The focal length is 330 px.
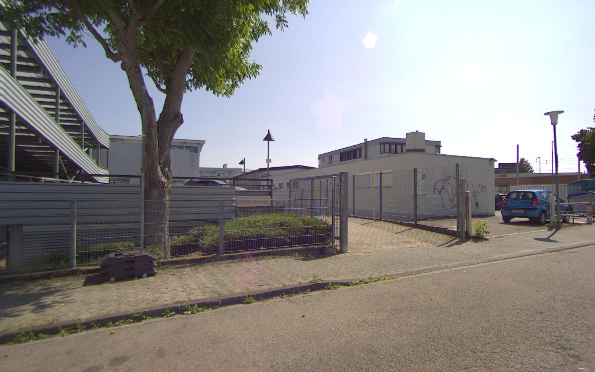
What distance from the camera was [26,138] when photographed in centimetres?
1466

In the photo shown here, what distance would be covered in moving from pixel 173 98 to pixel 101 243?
406 centimetres

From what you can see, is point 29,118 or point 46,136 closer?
point 29,118

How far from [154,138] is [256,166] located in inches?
1701

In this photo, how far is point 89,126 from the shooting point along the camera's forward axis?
2345cm

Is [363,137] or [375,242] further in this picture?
[363,137]

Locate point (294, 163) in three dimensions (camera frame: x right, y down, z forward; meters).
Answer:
(-0.38, -3.50, 52.82)

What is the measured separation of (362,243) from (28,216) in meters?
8.95

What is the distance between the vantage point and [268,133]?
17.9 m

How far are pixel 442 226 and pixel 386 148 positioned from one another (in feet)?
164

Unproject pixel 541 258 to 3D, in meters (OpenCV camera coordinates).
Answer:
(5.42, 1.56, 7.21)

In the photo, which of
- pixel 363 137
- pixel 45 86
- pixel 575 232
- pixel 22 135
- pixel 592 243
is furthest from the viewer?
pixel 363 137

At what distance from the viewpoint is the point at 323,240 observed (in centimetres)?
834

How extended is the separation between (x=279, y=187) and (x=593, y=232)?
32.2 m

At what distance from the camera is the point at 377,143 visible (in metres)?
60.0

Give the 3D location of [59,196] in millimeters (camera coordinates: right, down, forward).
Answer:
(-6550, 271, 9170)

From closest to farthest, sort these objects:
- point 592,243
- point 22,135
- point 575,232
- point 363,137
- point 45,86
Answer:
1. point 592,243
2. point 575,232
3. point 22,135
4. point 45,86
5. point 363,137

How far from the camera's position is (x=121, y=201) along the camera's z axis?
9.91 meters

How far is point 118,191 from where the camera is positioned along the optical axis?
9891mm

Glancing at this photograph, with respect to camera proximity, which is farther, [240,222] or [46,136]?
[46,136]

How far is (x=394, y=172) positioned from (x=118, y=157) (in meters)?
42.0

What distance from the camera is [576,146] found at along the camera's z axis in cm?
2913

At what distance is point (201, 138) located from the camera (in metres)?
60.1
